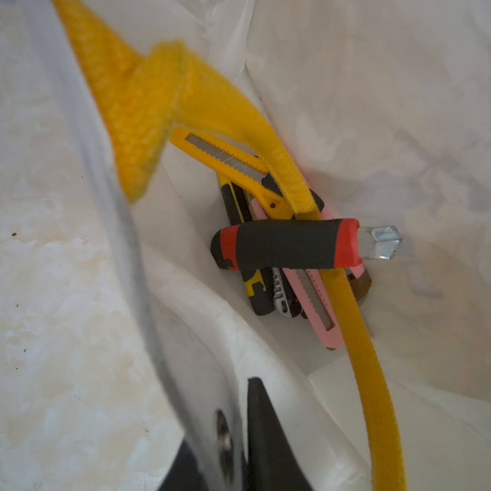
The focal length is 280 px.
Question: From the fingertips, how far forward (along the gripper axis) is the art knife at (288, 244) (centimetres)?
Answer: 7.5 cm in the pointing direction.

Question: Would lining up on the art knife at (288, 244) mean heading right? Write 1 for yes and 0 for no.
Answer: 1

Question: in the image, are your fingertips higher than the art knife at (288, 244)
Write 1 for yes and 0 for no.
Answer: 0.

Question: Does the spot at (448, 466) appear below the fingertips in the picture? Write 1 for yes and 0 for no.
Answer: 1.

